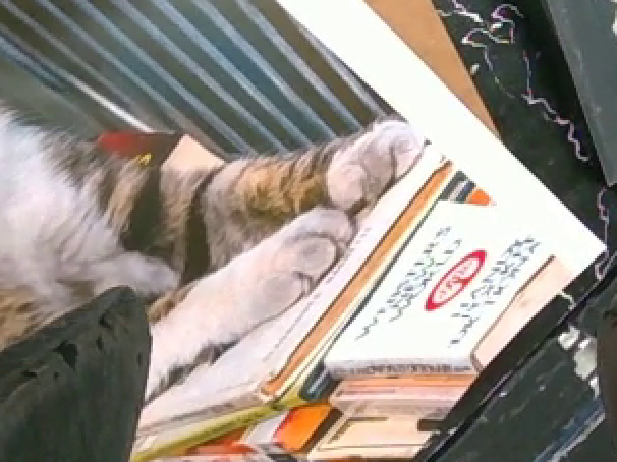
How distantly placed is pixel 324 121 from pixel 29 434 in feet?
0.57

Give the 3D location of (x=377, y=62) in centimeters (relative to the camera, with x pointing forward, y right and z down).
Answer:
(26.1, 2.1, -5.1)

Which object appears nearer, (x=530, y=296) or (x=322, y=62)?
(x=322, y=62)

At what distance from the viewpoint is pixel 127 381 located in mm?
138

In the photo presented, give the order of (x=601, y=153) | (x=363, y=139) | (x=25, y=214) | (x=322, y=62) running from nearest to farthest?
(x=25, y=214)
(x=322, y=62)
(x=363, y=139)
(x=601, y=153)

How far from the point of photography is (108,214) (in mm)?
243

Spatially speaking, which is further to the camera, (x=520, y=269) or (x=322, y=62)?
(x=520, y=269)

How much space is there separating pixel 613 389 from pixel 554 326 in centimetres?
24.8

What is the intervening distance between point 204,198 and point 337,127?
45 millimetres

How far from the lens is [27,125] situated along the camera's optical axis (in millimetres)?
221

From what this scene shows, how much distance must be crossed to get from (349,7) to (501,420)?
21.9 centimetres

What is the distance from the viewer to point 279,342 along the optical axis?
0.30m

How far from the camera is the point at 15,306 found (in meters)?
0.24

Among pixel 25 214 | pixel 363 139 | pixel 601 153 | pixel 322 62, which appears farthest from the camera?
pixel 601 153

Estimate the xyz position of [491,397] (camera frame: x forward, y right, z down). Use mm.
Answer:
(378, 80, 72)

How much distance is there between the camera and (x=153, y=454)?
11.54 inches

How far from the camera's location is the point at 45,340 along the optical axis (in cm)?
11.9

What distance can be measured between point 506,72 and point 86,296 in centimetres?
15.2

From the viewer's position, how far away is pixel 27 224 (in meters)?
0.23

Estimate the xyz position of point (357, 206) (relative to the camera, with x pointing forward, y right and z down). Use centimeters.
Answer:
(28.4, 1.6, -0.8)

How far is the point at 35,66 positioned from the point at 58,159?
26mm

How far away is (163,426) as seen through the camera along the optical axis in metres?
0.29

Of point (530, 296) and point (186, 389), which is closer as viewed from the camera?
point (186, 389)
